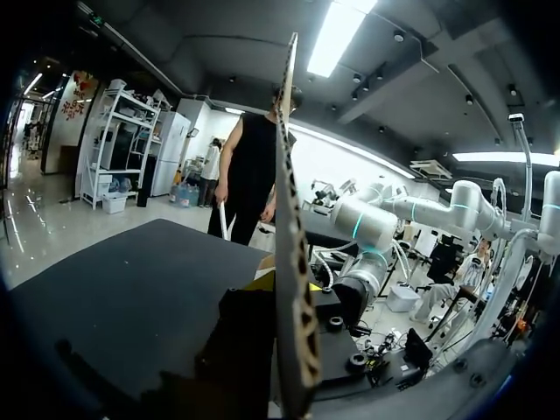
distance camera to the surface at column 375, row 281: 0.34 m
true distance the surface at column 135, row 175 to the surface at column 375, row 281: 3.84 m
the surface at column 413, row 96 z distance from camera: 2.27 m
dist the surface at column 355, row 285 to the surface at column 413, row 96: 3.67 m
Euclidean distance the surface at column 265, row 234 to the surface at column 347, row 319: 2.20 m
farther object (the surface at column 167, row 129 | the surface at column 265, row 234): the surface at column 167, row 129
